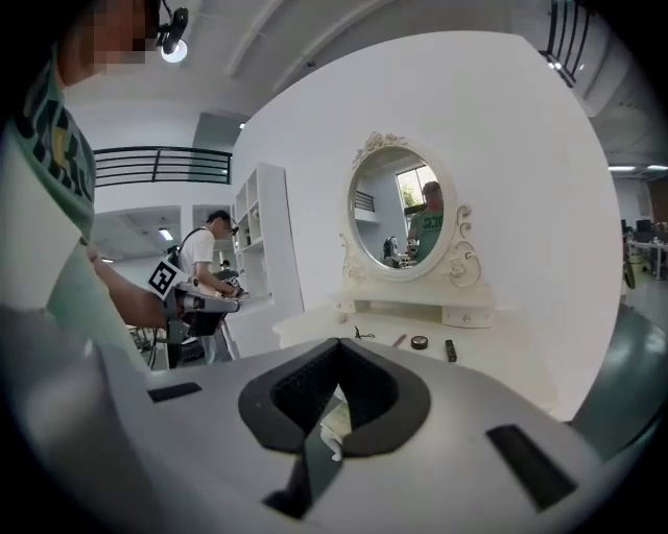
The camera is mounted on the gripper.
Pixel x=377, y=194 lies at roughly 66.8 cm from the camera.
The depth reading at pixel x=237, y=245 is 151.2 cm.
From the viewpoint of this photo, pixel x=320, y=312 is 80.2 cm away.
